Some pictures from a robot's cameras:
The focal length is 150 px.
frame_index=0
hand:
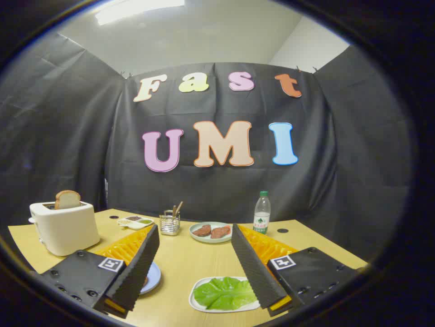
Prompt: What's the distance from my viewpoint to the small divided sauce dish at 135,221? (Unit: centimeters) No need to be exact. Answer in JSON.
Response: {"result_cm": 65}

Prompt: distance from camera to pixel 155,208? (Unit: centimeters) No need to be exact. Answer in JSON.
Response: {"result_cm": 96}

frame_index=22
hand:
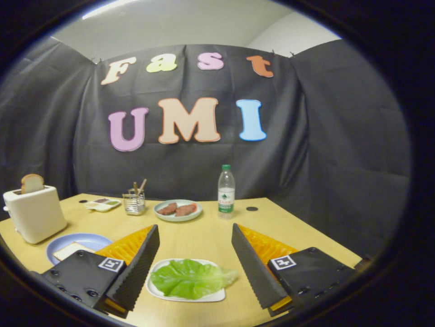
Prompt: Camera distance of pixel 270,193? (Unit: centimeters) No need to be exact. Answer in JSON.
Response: {"result_cm": 90}

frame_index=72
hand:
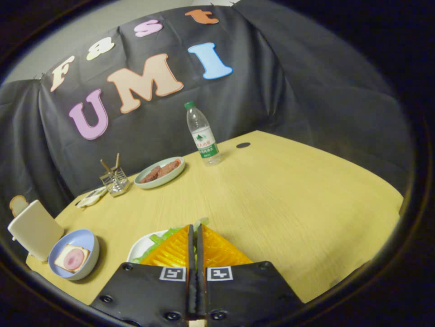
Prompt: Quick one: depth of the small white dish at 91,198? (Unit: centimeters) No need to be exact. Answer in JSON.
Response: {"result_cm": 51}

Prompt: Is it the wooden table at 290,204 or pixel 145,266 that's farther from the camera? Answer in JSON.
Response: {"result": "wooden table at 290,204"}

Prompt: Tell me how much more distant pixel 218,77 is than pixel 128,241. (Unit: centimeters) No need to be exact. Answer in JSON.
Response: {"result_cm": 47}

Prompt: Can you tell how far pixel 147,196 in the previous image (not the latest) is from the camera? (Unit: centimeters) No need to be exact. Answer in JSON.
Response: {"result_cm": 90}

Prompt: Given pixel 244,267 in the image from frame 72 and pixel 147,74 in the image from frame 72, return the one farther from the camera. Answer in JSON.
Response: {"result": "pixel 147,74 in the image from frame 72"}

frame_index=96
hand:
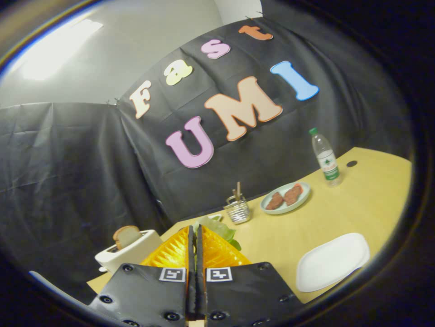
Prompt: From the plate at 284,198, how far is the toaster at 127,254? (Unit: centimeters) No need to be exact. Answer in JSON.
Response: {"result_cm": 59}

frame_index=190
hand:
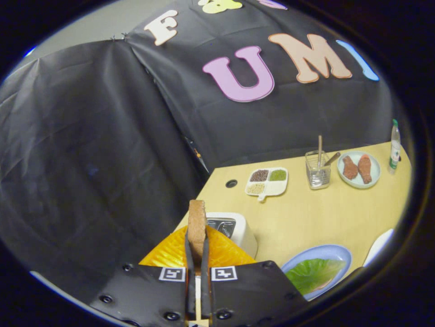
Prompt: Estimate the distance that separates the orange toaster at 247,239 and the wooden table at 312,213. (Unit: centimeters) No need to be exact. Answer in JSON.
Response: {"result_cm": 27}

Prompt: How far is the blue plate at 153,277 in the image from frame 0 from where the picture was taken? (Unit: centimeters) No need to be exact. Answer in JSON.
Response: {"result_cm": 24}

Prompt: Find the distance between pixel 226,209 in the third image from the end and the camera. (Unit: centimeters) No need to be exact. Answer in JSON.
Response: {"result_cm": 27}

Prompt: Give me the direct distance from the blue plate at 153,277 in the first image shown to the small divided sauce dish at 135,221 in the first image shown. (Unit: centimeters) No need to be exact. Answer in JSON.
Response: {"result_cm": 50}

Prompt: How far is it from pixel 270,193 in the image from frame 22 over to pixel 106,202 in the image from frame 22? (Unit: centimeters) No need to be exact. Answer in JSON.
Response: {"result_cm": 98}

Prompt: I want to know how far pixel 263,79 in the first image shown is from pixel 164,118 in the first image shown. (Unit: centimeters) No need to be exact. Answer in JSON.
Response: {"result_cm": 90}

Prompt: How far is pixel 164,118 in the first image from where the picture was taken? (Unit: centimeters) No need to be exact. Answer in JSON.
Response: {"result_cm": 103}

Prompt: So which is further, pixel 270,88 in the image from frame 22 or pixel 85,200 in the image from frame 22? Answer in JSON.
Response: {"result": "pixel 270,88 in the image from frame 22"}

